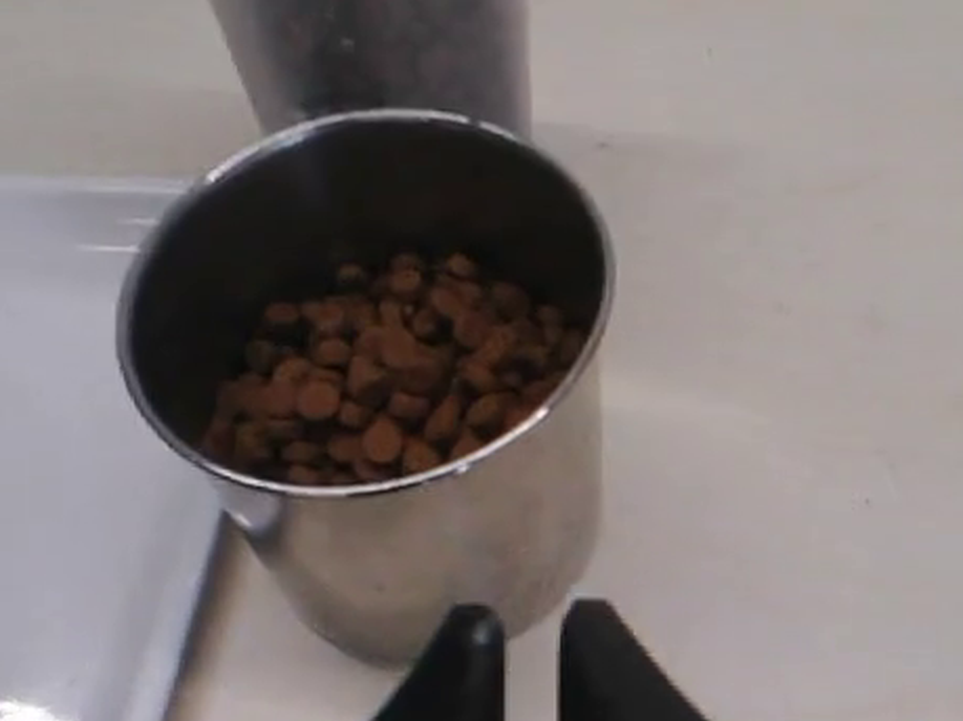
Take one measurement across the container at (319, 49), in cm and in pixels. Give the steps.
Real span ≈ 7.0 cm
Edge pixels: (233, 57), (525, 57)
Span in the image = 525 - 233 = 292 px
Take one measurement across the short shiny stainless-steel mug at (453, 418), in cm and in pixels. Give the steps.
Real span ≈ 10.8 cm
Edge pixels: (244, 151), (576, 575)
Span in the image = sqrt((576 - 244)^2 + (575 - 151)^2) = 539 px
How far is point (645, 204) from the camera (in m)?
0.294
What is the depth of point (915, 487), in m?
0.237
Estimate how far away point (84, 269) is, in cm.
29.5
